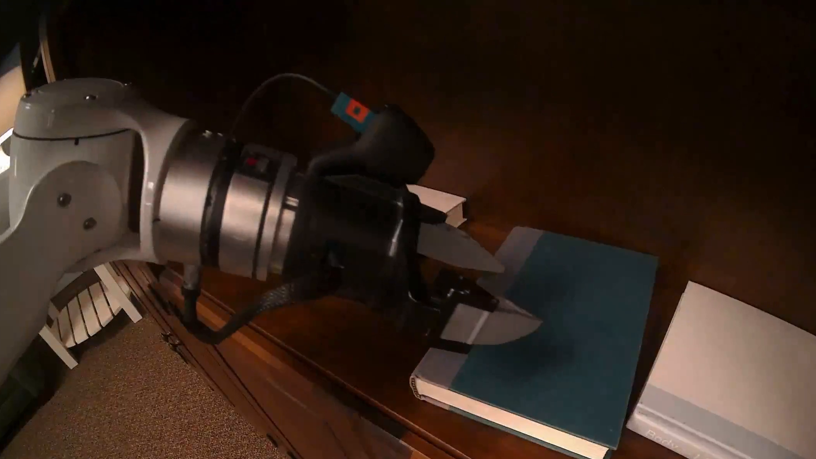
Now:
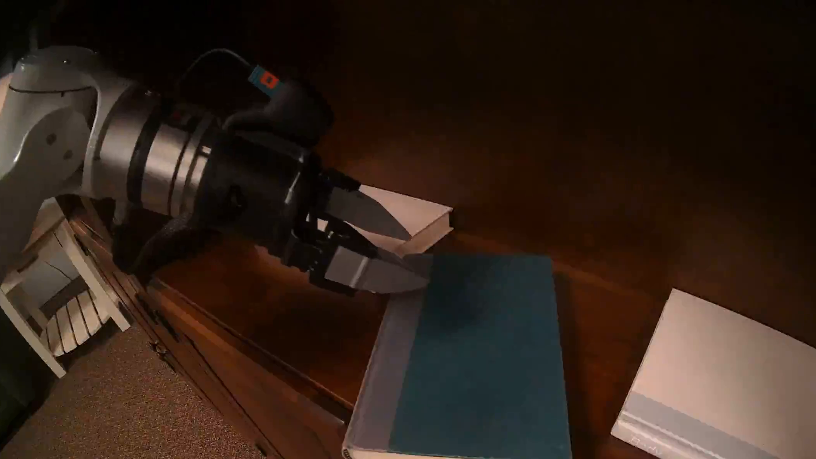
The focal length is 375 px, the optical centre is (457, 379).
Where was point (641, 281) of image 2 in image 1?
[657, 273]
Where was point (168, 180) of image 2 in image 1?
moved
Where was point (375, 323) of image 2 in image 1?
hidden
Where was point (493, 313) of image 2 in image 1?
hidden
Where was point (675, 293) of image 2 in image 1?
[691, 286]
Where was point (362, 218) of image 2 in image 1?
moved
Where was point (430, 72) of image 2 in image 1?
[444, 61]
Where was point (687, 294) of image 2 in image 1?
[703, 287]
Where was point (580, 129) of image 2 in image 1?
[597, 119]
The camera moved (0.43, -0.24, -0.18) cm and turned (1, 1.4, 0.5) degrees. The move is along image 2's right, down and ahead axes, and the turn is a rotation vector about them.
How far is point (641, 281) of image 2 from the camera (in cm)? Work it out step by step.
Match in image 1: (657, 273)
Lens distortion: too large to triangulate
Depth by eye ≈ 39.5 cm
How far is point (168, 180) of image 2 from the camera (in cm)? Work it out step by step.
Match in image 1: it moved, so can't triangulate
Depth by eye ≈ 19.4 cm
